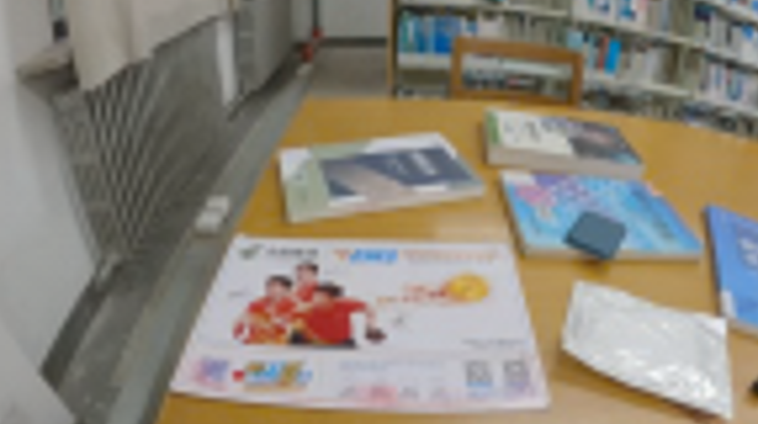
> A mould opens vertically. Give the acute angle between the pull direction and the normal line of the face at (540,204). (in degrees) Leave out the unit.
3
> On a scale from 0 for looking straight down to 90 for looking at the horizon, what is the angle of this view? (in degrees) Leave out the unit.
58
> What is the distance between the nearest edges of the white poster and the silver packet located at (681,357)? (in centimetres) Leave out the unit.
2
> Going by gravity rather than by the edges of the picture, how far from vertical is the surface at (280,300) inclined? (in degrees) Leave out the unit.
88
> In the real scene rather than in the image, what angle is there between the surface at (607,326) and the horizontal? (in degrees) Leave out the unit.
4
